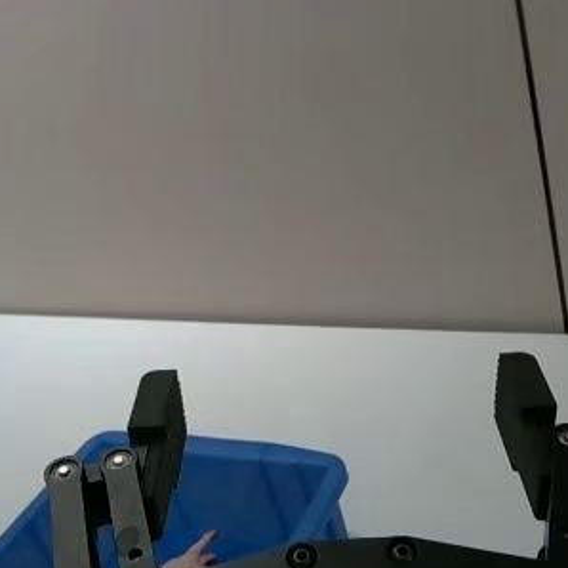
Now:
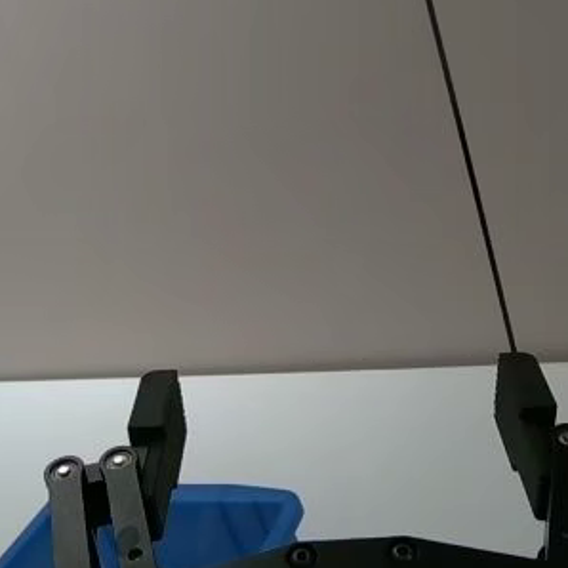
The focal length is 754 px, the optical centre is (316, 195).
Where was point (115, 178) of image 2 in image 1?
[160, 116]
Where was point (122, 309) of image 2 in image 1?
[161, 252]
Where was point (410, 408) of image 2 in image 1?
[457, 373]
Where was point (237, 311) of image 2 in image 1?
[279, 261]
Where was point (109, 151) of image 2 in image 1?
[155, 88]
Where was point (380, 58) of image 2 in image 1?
[451, 2]
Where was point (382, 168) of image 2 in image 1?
[443, 121]
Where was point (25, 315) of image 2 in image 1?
[62, 251]
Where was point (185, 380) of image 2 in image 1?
[222, 327]
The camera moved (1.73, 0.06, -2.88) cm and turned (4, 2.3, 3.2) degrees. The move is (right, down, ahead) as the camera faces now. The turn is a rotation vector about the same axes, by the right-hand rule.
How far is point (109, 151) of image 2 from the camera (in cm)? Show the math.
Match in image 1: (155, 88)
Lens distortion: small
Corrected for the turn = (155, 88) rotated by (-4, -2.3, -3.2) degrees = (120, 150)
Parallax in x = 120 − 109 = 11 px
Pixels from centre = 120 − 316 = -196 px
Depth = (focal length × move right − pixels from centre × move ahead) / parallax = (754 × 1.73 − (-196) × (-2.88)) / 11 = (1304.42 − 564.48) / 11 = 739.94 / 11 = 67.3 cm
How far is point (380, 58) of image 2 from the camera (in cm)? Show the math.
Match in image 1: (451, 2)
Lens distortion: small
Corrected for the turn = (451, 2) rotated by (-4, -2.3, -3.2) degrees = (409, 52)
Parallax in x = 409 − 380 = 29 px
Pixels from centre = 409 − 316 = 93 px
Depth = (focal length × move right − pixels from centre × move ahead) / parallax = (754 × 1.73 − 93 × (-2.88)) / 29 = (1304.42 − (-267.84)) / 29 = 1572.26 / 29 = 54.2 cm
